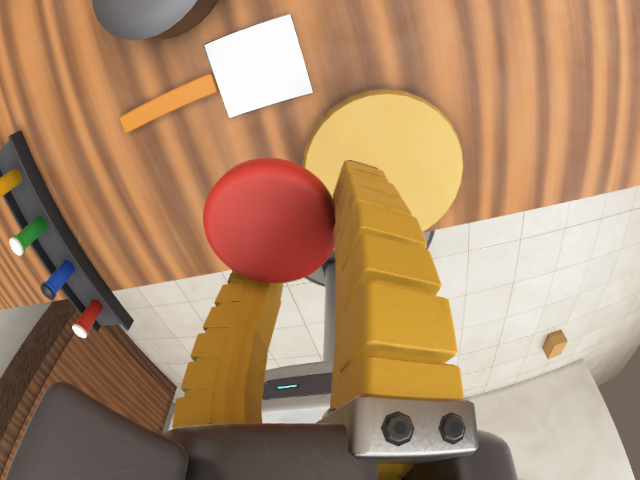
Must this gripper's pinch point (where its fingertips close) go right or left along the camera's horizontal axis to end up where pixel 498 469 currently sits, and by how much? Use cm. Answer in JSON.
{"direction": "right", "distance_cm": 2.3}

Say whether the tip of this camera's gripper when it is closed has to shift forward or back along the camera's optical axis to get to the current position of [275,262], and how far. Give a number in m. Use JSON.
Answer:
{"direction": "back", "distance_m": 0.023}

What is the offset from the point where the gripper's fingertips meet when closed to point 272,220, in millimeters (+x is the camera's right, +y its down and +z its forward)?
(-22, -14, -34)

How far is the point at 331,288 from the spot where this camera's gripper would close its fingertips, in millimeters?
843

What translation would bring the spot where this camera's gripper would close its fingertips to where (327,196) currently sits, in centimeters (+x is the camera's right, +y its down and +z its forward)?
(-0.3, -2.2, -3.6)

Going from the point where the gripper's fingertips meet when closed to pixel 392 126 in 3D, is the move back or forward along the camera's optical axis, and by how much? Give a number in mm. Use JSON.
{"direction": "forward", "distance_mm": 86}

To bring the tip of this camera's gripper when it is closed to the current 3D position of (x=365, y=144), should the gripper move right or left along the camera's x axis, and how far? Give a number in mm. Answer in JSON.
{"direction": "right", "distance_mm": 31}

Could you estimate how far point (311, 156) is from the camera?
0.244m

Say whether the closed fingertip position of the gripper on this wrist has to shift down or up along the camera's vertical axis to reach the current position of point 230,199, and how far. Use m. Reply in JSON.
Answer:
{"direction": "up", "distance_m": 0.021}

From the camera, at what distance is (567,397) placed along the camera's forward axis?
1.784m

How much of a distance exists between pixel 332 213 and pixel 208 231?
1.86 inches

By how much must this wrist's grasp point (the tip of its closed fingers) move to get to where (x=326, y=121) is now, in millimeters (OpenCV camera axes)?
(0, -100, 86)

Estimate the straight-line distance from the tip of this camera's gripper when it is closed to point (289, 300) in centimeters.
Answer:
145.6

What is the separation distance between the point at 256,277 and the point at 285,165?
0.158ft

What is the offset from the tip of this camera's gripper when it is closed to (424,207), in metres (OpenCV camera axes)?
(0.089, -0.037, 0.125)

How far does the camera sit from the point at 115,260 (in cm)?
33.4

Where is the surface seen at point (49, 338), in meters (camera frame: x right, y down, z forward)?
(-1.633, 0.595, 1.271)

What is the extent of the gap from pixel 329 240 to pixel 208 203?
0.046m

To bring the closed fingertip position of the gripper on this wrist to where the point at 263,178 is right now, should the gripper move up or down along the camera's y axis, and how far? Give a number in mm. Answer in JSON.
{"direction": "up", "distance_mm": 27}

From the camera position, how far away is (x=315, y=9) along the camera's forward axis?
0.189 metres
